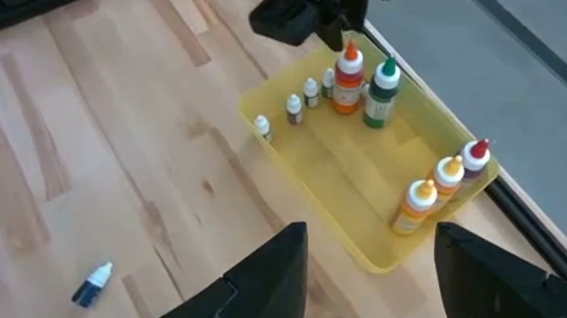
For an observer opposite the camera and looking at it, does the bottle near (x=384, y=89) appear to the right of the white cap near (x=295, y=104)?
Answer: No.
Poking the bottle near (x=384, y=89) so it moves away from the image's vertical centre line: right or left side?
Answer: Left.
